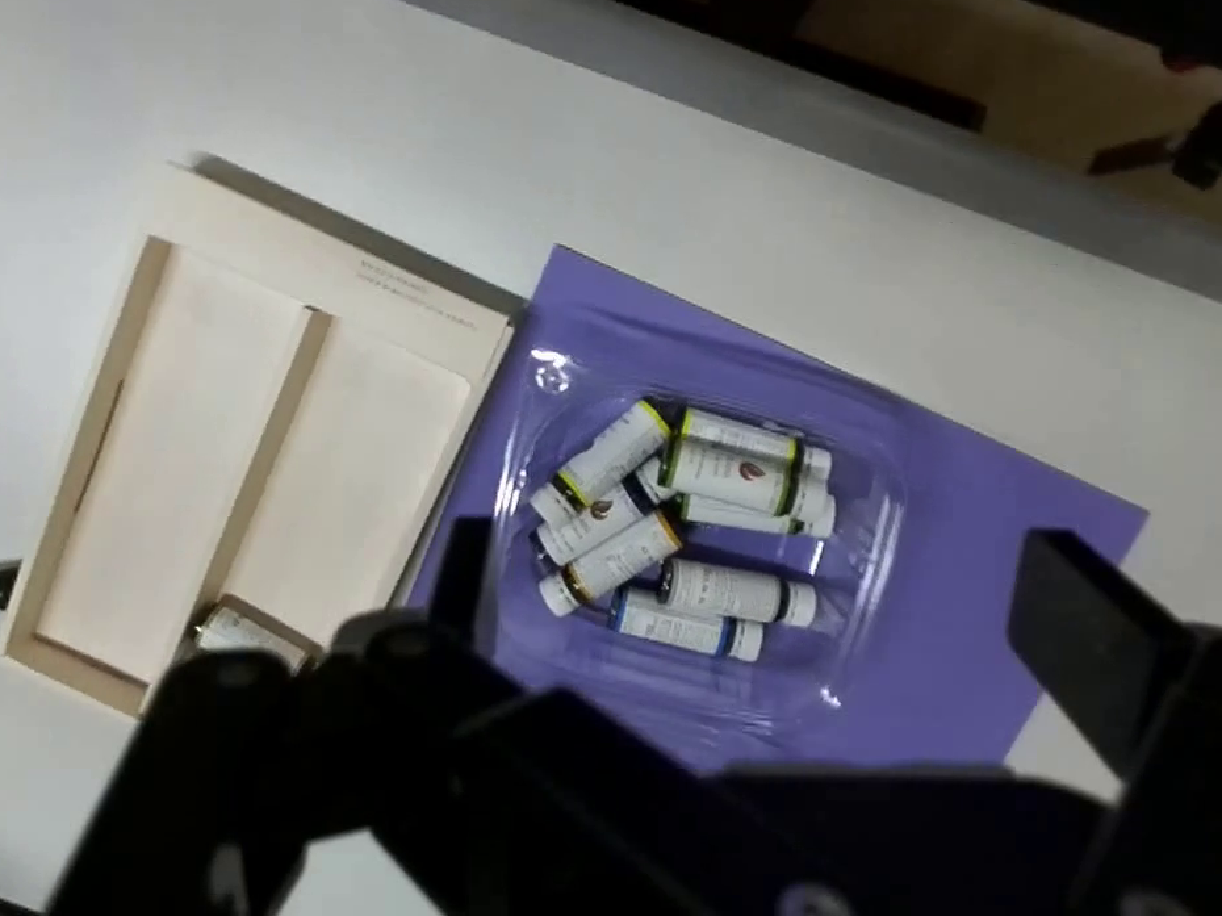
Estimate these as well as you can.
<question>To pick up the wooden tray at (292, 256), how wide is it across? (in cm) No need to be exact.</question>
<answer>Maybe 19 centimeters.</answer>
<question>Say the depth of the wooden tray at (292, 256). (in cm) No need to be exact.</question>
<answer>It's 46 centimeters away.</answer>
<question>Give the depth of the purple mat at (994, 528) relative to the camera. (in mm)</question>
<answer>Depth: 502 millimeters.</answer>
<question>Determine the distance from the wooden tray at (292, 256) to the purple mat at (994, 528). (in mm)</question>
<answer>Around 380 millimeters.</answer>
